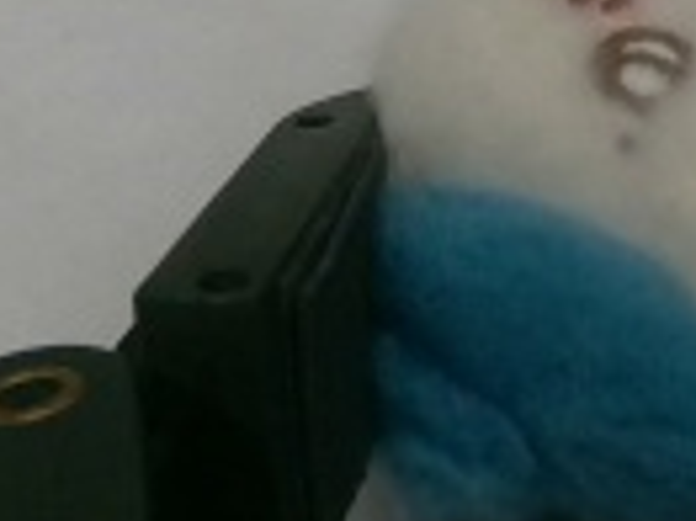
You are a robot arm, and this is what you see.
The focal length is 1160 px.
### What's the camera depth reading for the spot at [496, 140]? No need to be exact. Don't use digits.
Eight centimetres

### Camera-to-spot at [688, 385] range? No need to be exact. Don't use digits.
Seven centimetres

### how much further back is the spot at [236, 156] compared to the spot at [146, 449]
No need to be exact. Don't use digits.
Six centimetres

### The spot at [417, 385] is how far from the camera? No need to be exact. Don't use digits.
Eight centimetres

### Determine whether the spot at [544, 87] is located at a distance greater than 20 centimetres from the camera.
No

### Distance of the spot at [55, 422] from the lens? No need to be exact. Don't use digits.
Seven centimetres

